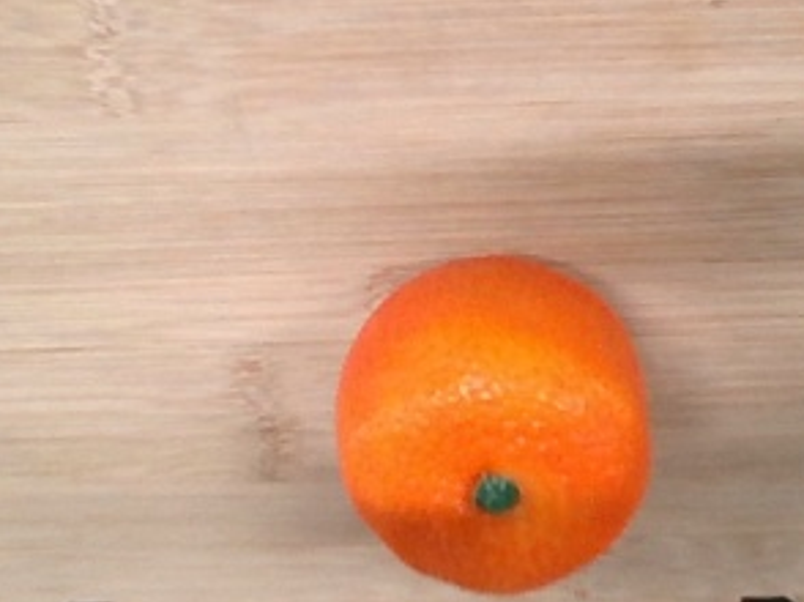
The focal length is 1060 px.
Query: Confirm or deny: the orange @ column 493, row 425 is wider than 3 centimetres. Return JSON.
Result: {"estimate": true}
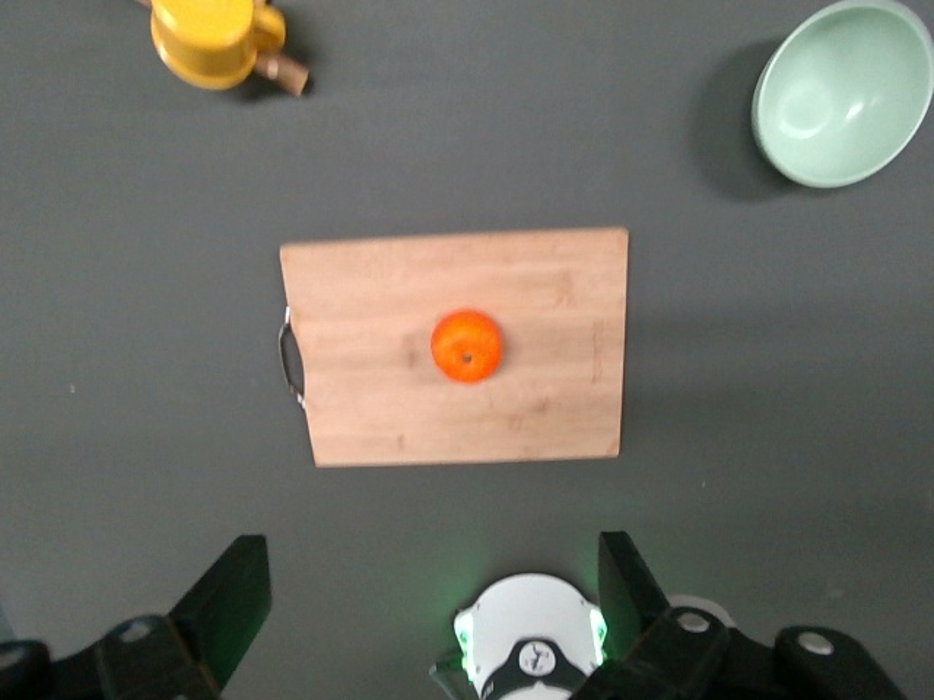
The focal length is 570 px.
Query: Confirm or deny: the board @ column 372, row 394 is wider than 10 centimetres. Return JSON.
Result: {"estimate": true}
